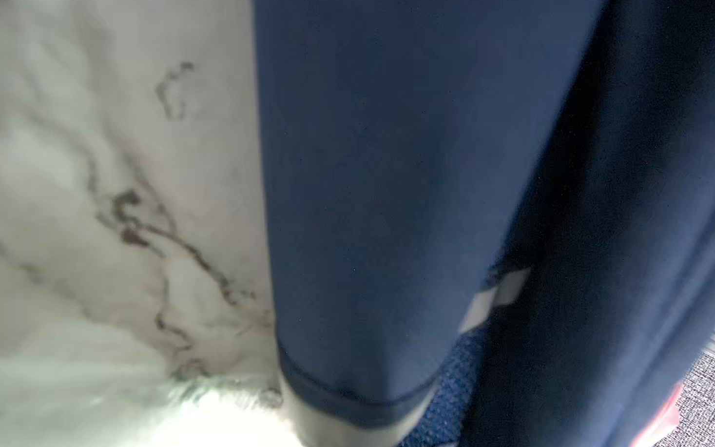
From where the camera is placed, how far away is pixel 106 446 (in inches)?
2.49

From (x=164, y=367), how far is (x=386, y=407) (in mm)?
47

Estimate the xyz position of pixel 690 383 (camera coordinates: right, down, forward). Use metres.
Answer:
(0.712, 0.321, 0.749)

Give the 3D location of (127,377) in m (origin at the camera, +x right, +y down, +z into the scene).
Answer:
(-0.043, 0.027, 0.060)

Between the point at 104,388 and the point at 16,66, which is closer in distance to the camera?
the point at 16,66

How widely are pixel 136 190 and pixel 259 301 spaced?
0.107ft

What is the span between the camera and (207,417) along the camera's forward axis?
7.5cm

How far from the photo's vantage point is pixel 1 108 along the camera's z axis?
3.7 centimetres

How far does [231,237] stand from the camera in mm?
61

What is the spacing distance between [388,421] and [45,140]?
78 mm

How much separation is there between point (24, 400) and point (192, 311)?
28mm

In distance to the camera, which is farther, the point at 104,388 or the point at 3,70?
the point at 104,388

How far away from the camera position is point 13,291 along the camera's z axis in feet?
0.15

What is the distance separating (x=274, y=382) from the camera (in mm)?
84

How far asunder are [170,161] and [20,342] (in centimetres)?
3.5

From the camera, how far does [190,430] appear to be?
7.3cm

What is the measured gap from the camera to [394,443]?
2.93 inches

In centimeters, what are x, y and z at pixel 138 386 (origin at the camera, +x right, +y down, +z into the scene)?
(-4.2, 2.9, 6.2)

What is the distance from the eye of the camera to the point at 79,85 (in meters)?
0.04

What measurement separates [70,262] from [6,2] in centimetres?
3.2
